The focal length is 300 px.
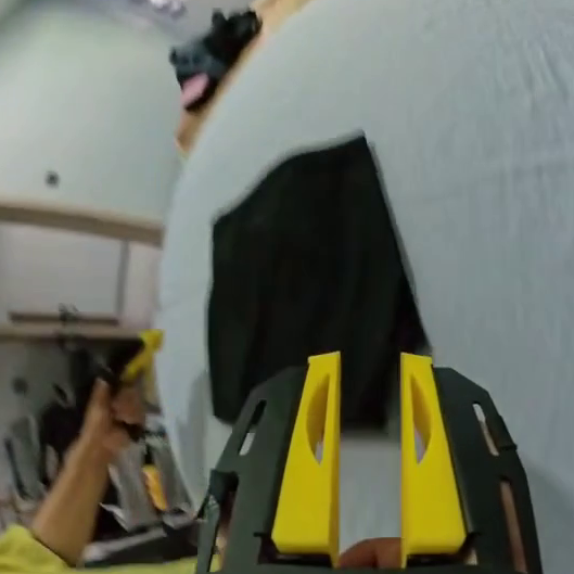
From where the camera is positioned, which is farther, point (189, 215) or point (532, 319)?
point (189, 215)

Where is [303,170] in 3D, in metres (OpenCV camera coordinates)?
(0.016, -0.166, 0.434)

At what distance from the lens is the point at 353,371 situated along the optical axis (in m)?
0.30

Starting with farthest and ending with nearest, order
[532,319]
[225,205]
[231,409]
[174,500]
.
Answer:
[174,500]
[225,205]
[231,409]
[532,319]

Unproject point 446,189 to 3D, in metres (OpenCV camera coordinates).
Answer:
(0.157, -0.111, 0.287)

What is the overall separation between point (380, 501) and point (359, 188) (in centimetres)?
37.1

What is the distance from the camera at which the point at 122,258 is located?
3165 mm

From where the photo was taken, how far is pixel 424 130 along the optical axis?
0.33 m

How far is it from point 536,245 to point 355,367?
0.698ft

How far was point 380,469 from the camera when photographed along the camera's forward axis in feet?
0.90

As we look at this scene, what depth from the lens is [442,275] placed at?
0.27 meters

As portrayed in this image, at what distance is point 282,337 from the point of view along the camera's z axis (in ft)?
1.38

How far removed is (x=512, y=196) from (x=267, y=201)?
1.116 ft

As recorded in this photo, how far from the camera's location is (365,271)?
33.2 centimetres

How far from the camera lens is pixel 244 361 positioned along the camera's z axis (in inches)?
18.83

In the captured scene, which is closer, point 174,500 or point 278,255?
point 278,255

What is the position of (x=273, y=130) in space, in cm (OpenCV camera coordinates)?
(-4.0, -31.0, 59.1)

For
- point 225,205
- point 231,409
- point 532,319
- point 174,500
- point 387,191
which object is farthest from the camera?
point 174,500

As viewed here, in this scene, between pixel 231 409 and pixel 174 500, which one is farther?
pixel 174 500

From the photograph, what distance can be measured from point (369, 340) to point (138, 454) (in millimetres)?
1834

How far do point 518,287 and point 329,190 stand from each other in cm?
26.3

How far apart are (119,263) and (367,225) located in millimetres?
3375

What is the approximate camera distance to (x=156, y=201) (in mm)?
3086
